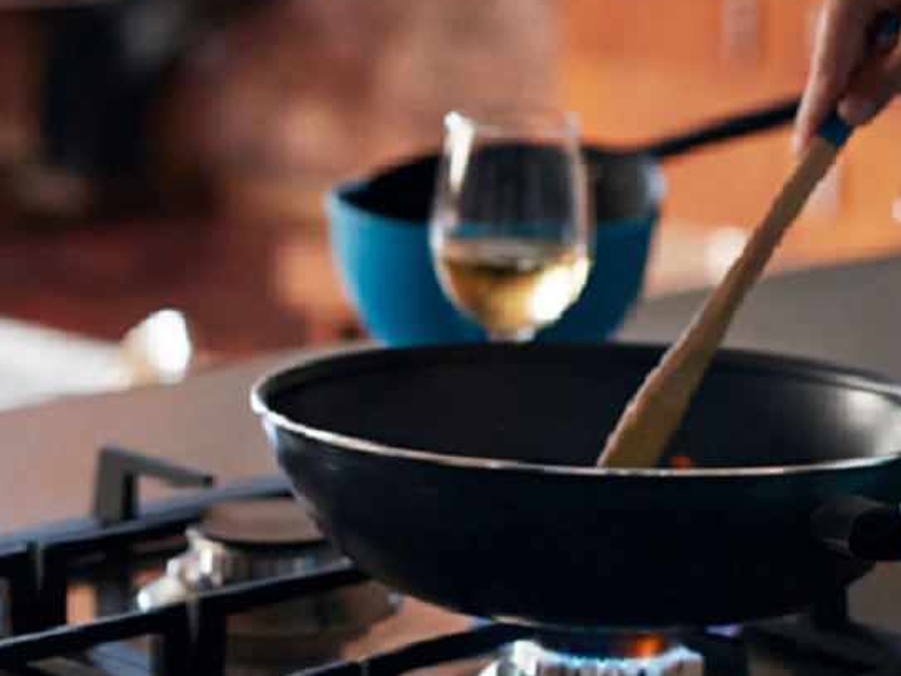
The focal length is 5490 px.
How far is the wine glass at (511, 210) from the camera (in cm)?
269.8
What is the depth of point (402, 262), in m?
2.86
